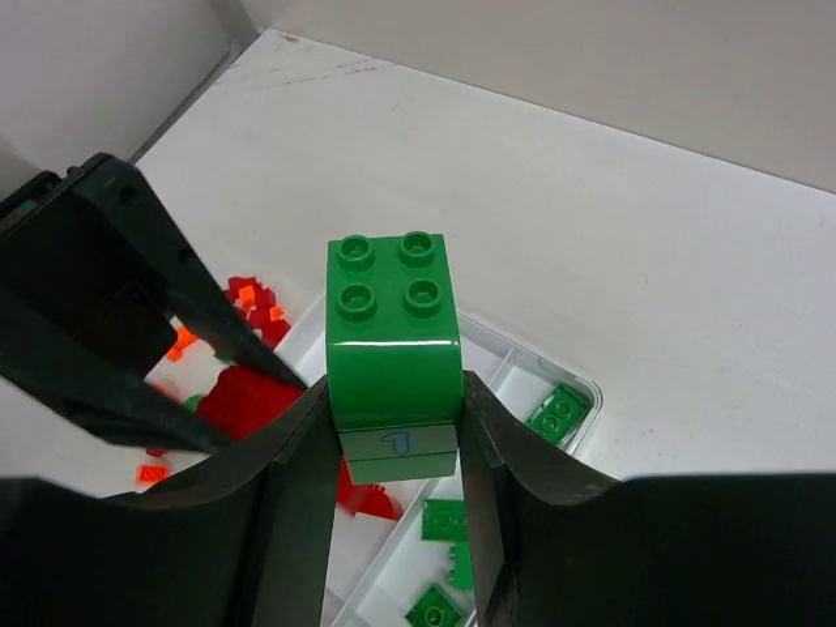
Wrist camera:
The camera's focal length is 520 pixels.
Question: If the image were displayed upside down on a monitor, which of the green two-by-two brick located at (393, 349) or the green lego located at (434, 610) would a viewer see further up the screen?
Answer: the green lego

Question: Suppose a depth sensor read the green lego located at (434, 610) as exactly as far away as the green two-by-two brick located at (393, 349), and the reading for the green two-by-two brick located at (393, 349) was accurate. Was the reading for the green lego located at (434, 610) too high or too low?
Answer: too low

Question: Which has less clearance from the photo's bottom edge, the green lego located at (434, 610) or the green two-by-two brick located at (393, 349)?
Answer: the green lego

